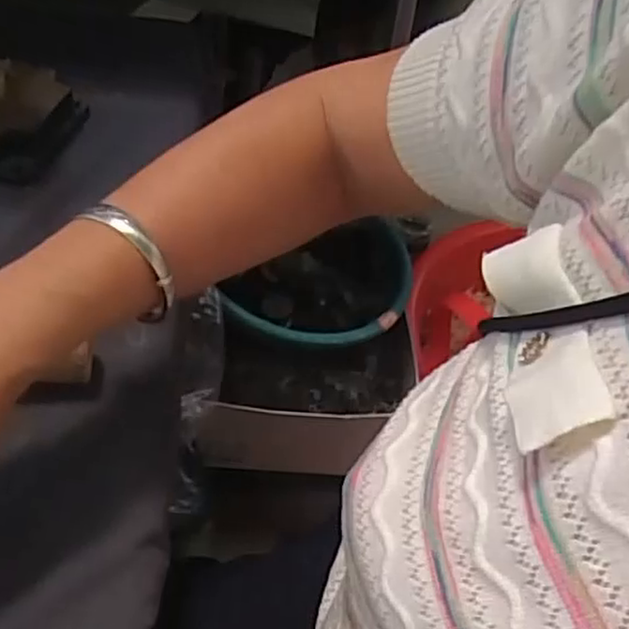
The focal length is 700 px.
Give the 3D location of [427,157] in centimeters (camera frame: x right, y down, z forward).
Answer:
(4.7, -6.6, 29.2)

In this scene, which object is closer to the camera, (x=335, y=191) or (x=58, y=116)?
(x=335, y=191)

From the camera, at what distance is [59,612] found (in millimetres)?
288

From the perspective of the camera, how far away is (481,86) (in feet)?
0.84

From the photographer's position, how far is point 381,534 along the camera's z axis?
24.9 centimetres

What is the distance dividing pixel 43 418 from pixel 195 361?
35.3 cm

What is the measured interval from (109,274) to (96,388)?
0.11 meters

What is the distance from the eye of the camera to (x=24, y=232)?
1.480 ft

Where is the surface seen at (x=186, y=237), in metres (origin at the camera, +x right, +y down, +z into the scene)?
(-0.056, -0.034, 0.301)

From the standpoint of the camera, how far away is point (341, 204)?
0.36m

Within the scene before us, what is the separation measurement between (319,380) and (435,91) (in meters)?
0.55

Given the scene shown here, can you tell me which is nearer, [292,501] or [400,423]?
[400,423]

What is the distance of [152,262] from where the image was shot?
0.29 meters

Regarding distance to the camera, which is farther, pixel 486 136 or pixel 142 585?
pixel 142 585

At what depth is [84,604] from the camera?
292 millimetres

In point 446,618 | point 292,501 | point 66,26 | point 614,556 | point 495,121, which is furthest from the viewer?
point 292,501

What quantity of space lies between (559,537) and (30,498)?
236 millimetres

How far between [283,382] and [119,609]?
0.50 metres

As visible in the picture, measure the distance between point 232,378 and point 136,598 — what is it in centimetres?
47.5

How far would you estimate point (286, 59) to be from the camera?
4.361ft

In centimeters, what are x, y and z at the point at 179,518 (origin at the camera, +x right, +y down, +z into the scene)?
(-13.3, 20.0, 68.9)

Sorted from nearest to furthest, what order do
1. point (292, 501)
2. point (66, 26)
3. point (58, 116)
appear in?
point (58, 116) < point (66, 26) < point (292, 501)

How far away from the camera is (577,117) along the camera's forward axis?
0.739 ft
